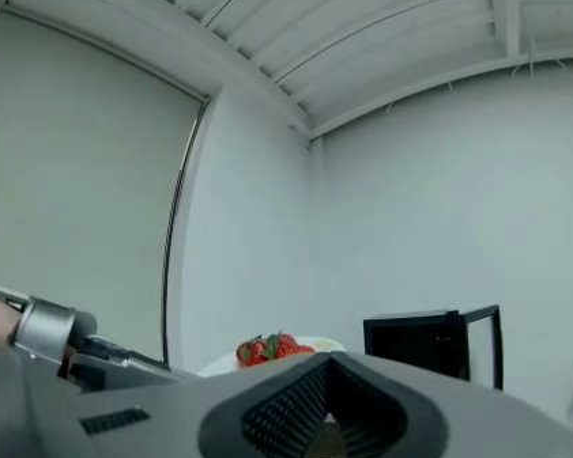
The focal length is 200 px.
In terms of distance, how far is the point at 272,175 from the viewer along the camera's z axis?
59.39 inches

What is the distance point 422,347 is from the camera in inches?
24.76

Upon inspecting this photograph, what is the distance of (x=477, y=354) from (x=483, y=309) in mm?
188

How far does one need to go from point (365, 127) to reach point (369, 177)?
546mm

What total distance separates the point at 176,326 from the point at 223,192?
2.374 ft

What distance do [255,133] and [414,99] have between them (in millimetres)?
1381

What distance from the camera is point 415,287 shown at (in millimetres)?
1100

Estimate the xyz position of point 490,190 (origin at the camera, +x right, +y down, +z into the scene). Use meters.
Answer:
(1.272, -0.281, 0.906)

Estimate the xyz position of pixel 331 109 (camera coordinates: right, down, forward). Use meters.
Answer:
(0.376, -1.127, 1.761)

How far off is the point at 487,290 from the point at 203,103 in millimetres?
2208

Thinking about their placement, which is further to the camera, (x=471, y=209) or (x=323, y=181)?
(x=323, y=181)

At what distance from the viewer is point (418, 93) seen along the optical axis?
1.413 metres

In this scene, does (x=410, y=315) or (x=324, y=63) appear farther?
(x=324, y=63)

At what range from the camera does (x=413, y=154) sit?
4.369 feet

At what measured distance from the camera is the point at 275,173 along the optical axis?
153.5cm

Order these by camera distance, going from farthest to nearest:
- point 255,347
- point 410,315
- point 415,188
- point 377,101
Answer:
point 377,101
point 415,188
point 410,315
point 255,347

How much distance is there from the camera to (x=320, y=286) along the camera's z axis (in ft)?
5.065

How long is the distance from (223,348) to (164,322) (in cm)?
31.8

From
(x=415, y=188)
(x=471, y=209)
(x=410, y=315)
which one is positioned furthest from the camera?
(x=415, y=188)

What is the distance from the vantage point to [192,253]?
955 millimetres

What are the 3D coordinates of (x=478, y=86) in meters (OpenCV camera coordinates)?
(1.470, -1.245, 1.046)

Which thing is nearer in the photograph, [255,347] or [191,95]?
[255,347]

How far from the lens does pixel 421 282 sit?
3.570ft
